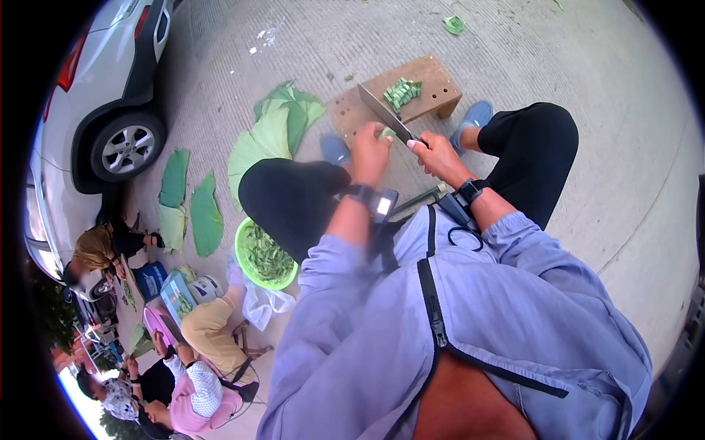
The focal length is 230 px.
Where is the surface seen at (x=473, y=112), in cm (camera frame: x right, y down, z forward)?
(35.6, -39.4, 64.9)

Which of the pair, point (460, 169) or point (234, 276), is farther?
point (234, 276)

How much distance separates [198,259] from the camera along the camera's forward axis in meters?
1.036

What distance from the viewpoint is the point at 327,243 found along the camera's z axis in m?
0.369

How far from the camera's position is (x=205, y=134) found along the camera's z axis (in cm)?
88.1

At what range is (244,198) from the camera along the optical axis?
1.316ft

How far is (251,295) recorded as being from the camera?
91.1 centimetres

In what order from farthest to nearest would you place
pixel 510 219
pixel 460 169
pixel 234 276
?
pixel 234 276
pixel 460 169
pixel 510 219

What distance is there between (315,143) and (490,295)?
0.813 m

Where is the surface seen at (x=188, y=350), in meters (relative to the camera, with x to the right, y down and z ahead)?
(-0.828, 0.562, 0.655)

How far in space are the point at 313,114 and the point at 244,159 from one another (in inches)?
14.85

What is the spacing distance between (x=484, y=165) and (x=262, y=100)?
38.14 inches

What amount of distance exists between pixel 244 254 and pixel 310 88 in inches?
30.48

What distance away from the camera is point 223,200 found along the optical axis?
3.127 ft

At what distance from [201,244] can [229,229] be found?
0.813 ft

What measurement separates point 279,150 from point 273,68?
43.0 cm

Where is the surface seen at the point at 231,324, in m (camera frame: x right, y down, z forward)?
(-0.813, 0.575, 1.056)

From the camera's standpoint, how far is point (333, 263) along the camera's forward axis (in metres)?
0.351

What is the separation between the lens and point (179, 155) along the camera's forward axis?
36.89 inches

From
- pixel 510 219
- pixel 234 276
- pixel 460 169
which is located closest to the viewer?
pixel 510 219

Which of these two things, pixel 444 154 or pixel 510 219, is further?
pixel 444 154

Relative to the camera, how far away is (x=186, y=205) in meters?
0.991

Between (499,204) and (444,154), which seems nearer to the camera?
(499,204)
